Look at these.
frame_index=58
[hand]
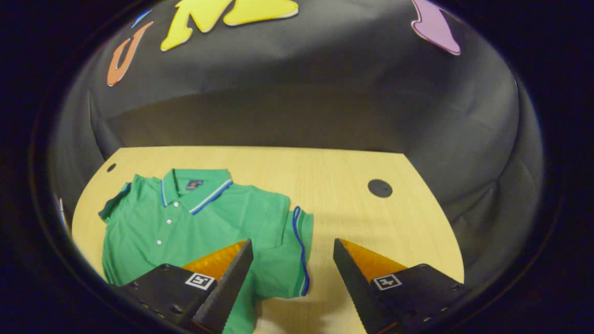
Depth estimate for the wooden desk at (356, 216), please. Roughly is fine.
26 cm.
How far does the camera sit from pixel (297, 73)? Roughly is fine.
26 cm.
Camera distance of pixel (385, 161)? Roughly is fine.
38 cm.
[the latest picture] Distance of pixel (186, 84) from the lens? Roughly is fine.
26 cm.
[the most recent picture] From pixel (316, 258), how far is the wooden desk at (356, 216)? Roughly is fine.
11 cm.
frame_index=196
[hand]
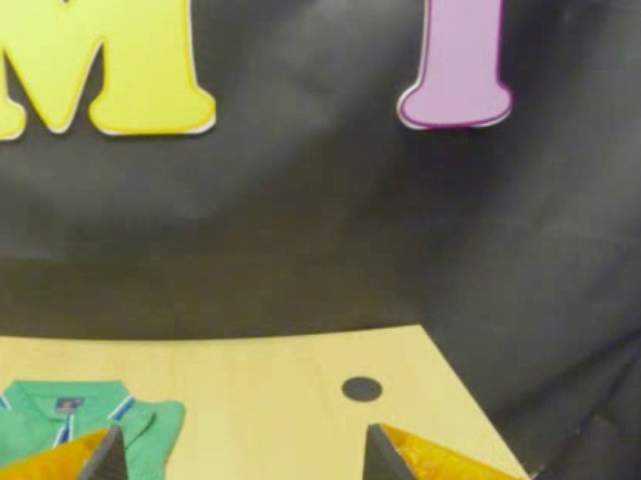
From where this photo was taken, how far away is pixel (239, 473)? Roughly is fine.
47 cm.
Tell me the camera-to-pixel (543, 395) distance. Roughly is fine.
78 cm.
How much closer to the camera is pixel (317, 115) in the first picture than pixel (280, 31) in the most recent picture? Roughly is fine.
18 cm.
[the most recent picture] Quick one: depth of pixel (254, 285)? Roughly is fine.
67 cm.
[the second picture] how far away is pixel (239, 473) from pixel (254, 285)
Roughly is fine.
29 cm.
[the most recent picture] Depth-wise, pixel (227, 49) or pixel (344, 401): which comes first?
Pixel (227, 49).
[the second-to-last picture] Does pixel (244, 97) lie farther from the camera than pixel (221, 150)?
Nope.
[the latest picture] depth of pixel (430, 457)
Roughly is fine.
12 cm.
